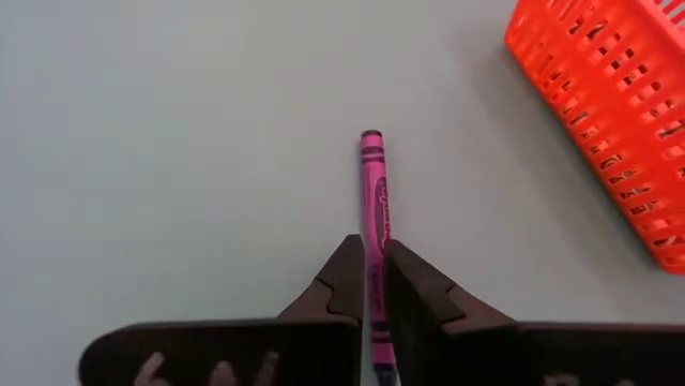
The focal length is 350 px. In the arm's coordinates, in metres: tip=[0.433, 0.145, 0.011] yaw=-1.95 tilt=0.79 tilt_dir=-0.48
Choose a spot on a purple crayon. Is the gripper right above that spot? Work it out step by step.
Purple crayon: pixel (373, 194)
Where the gripper would land: (374, 263)
Offset right in the picture ≈ -0.001 m
Offset up in the picture ≈ 0.022 m
Picture right, in the arm's axes = (cos(yaw), sin(yaw)) = (cos(-1.95), sin(-1.95)) = (-0.370, -0.929)
Picture up, in the arm's axes = (-sin(yaw), cos(yaw)) = (0.929, -0.370)
Move = offset right × picture right + offset up × picture up = -0.001 × (-0.370, -0.929) + 0.022 × (0.929, -0.370) = (0.021, -0.007) m
New position = tip + move = (0.433, 0.145) + (0.021, -0.007) = (0.454, 0.138) m
Distance to move = √(0.021² + (-0.007)²) = 0.022 m
Lined up (within 0.02 m)? 0.022 ≥ 0.02, so no
